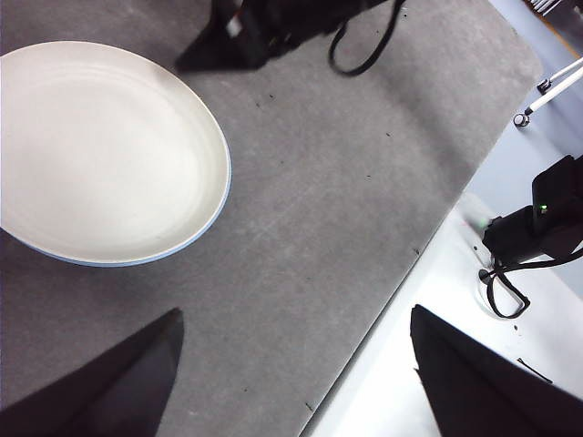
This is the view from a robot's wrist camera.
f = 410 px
From the fingertips, how far forward (along the gripper axis) is the white plate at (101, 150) (mm)? Roughly is fine. Number only.
Answer: 228
Does the white plate appear on the left or right relative to the tool tip?
Answer: left
